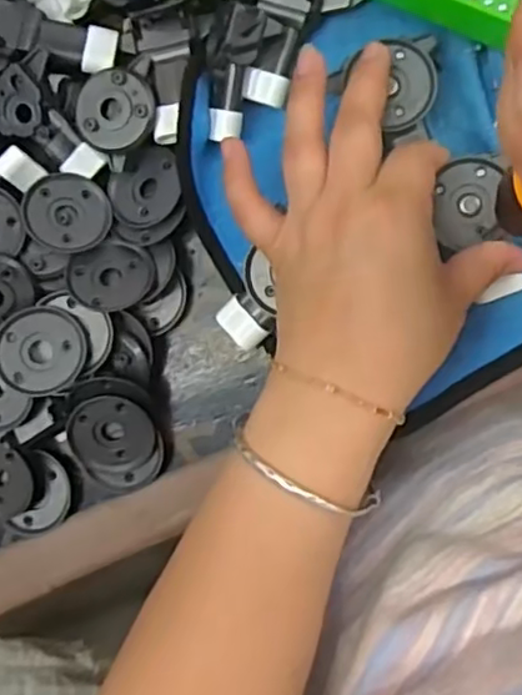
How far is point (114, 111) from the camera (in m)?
0.353
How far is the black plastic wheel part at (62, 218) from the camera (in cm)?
36.6
